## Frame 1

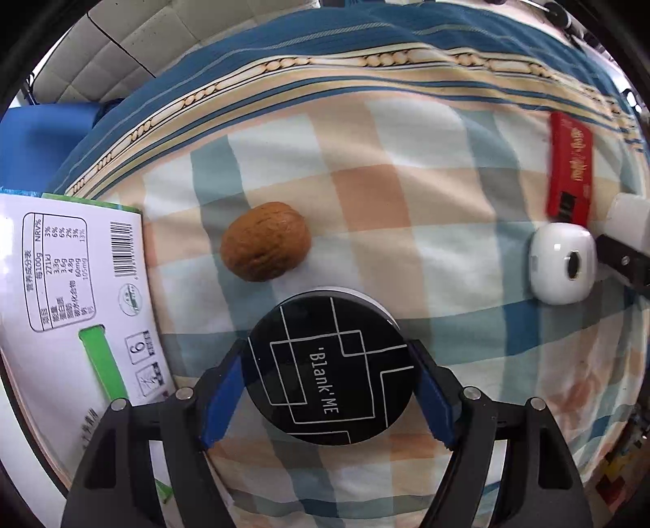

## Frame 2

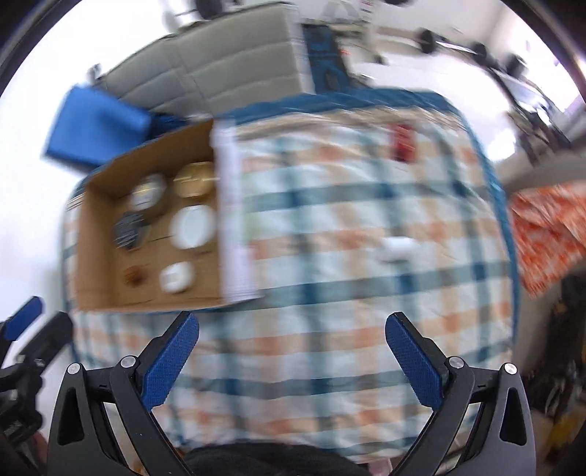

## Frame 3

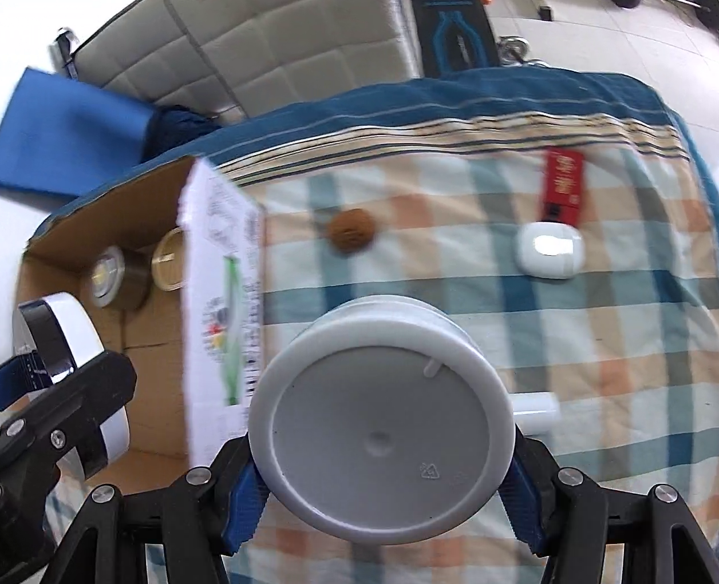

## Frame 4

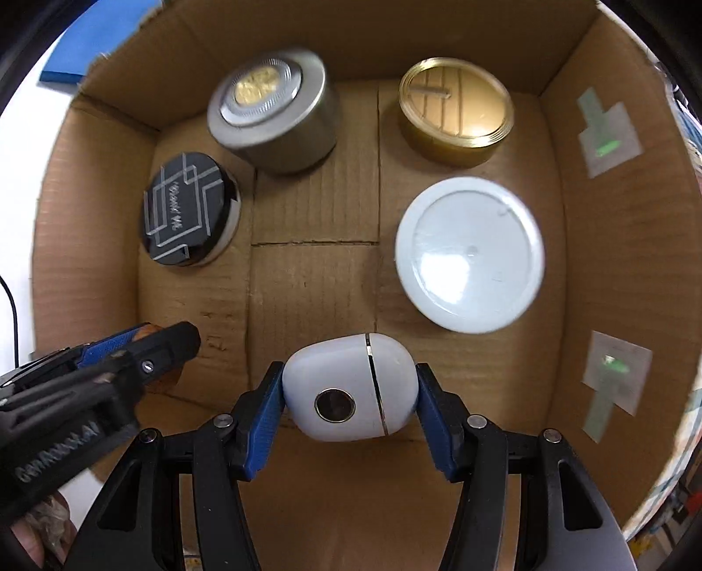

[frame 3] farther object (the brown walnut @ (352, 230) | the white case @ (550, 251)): the brown walnut
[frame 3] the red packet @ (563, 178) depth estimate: 24.7 centimeters
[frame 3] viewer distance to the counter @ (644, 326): 21.9 centimeters
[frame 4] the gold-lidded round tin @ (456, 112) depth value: 10.1 centimeters
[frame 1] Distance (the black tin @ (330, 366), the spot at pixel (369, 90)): 11.6 centimeters
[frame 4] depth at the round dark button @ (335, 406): 9.7 centimeters
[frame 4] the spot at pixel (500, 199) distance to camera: 9.4 centimeters
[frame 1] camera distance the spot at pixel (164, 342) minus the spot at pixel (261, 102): 2.1 centimeters
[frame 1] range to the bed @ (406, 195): 9.3 centimeters
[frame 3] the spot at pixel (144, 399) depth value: 32.4 centimeters
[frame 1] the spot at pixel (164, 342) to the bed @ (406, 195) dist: 14.4 centimeters
